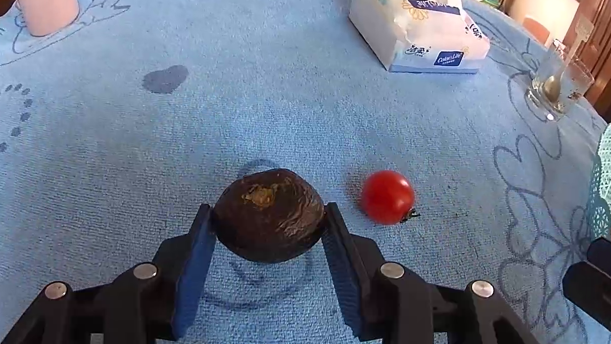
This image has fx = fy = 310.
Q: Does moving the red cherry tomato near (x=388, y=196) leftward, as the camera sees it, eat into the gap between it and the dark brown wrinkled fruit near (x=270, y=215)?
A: yes
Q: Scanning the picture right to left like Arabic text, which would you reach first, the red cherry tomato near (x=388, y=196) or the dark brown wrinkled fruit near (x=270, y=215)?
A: the red cherry tomato
